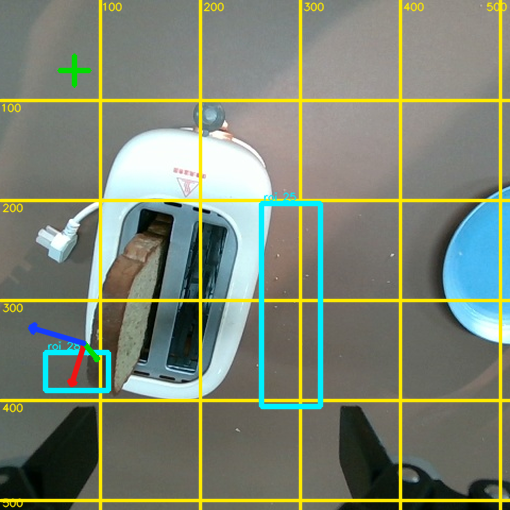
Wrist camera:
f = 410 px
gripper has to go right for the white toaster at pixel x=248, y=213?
Yes.

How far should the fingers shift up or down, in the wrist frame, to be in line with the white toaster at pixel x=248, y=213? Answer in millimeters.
That's 84 mm up, gripper frame.

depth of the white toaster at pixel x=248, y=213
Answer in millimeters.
It's about 306 mm away.

